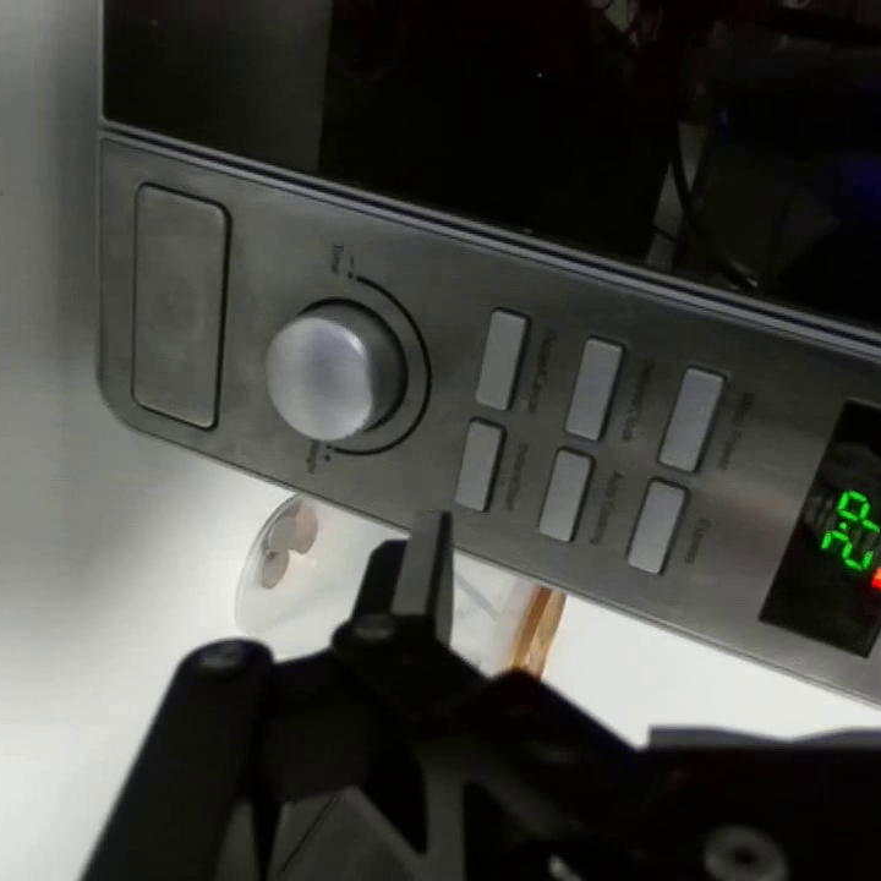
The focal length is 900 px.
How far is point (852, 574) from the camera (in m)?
0.20
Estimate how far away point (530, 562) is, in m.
0.22
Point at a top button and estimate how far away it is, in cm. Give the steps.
Position in the image: (694, 419)
Edges: (676, 468), (707, 371)
Size in pixels = sqrt((707 - 676)^2 + (468 - 371)^2) = 102 px
True size: about 2.3 cm
Distance from the camera = focal length * true size / size in pixels = 900 * 2.3 / 102 = 20.3 cm
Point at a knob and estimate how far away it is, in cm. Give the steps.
Position in the image: (333, 371)
Edges: (280, 415), (390, 329)
Size in pixels = sqrt((390 - 280)^2 + (415 - 329)^2) = 140 px
True size: about 3.6 cm
Distance from the camera = focal length * true size / size in pixels = 900 * 3.6 / 140 = 23.1 cm
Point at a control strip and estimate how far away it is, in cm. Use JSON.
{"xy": [634, 455], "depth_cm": 20.3}
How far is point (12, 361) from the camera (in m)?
0.24
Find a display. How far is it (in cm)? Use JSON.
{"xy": [853, 527], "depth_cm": 19.2}
